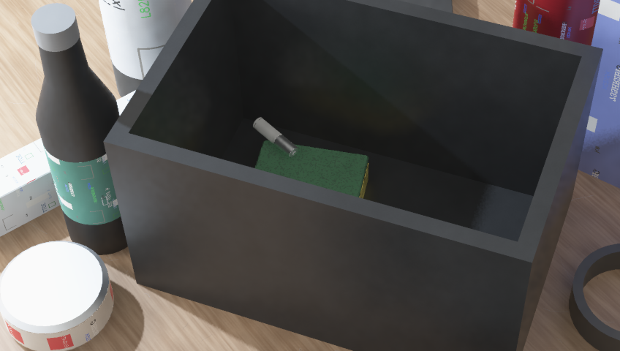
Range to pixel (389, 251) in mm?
The image puts pixel (389, 251) at a depth of 841 mm.
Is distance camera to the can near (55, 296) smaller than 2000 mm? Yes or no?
yes
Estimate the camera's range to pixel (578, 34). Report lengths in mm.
Pixel (578, 34) appears at a camera distance of 1020 mm.
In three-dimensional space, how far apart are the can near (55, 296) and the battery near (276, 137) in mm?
Measured in 3D, the distance from the can near (55, 296) to the battery near (276, 137) is 219 mm.
